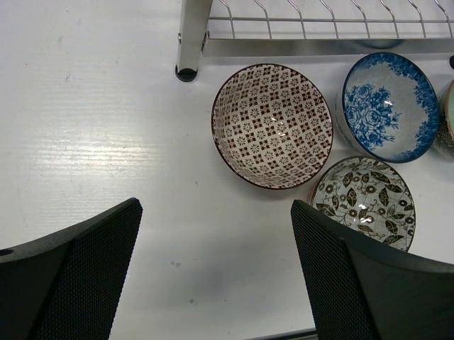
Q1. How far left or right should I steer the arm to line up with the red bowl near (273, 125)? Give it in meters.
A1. It's 0.054 m to the right.

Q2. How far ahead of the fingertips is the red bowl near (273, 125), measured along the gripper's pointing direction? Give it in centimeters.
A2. 14.5 cm in the pointing direction.

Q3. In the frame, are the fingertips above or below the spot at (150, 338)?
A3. In the frame, the fingertips are above the spot at (150, 338).

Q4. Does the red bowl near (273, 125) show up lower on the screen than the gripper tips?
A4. No.

